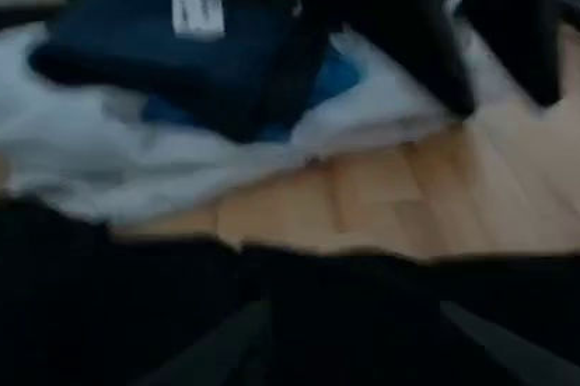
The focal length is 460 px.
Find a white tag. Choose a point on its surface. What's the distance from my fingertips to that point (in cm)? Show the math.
Where the fingertips would meet: at (351, 318), depth: about 10.9 cm
White tag: at (191, 10), depth: about 31.5 cm
Forward = object depth - fingertip depth = 31.5 - 10.9 = 20.6 cm
Right of the fingertips: about -9.1 cm
Down from the fingertips: about -17.8 cm
Distance = sqrt(forward^2 + right^2 + down^2) = sqrt(20.6^2 + (-9.1)^2 + (-17.8)^2) = 28.7 cm
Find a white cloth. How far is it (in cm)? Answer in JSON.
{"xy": [119, 169], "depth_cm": 27.6}
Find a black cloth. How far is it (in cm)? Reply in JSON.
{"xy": [86, 358], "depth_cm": 20.5}
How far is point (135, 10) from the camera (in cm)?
29.7
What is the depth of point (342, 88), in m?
0.314
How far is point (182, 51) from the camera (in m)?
0.271
